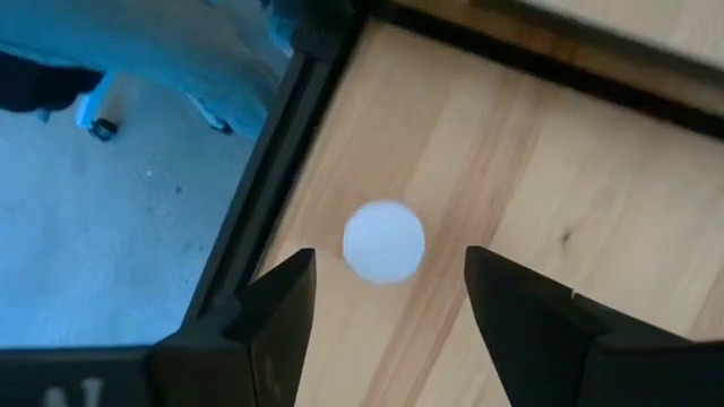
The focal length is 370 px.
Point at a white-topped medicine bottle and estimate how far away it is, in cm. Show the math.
Location: (385, 240)
Edges: (384, 199), (384, 284)
Size in the image = 284 − 199 = 85 px
Real size ≈ 2.7 cm
Depth = focal length × real size ÷ size in the image = 370 × 2.7 ÷ 85 = 11.8 cm
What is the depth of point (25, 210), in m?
1.079
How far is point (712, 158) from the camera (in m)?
0.160
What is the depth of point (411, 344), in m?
0.176
